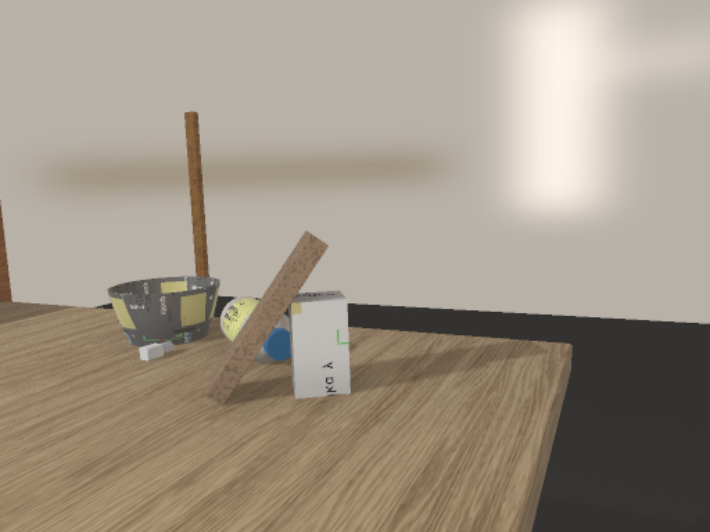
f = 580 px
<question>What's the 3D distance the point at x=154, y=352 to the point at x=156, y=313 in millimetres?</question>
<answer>53</answer>
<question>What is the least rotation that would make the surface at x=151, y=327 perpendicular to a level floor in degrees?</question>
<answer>17</answer>
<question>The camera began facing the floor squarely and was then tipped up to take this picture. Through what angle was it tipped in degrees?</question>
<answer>82</answer>
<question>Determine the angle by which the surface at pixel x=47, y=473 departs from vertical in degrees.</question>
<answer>90</answer>
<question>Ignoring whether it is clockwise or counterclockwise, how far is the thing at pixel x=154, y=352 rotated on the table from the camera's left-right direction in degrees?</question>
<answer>57</answer>
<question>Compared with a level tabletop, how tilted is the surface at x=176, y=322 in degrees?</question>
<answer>74</answer>
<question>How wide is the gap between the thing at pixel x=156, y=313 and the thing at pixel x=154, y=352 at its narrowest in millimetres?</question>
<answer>20</answer>
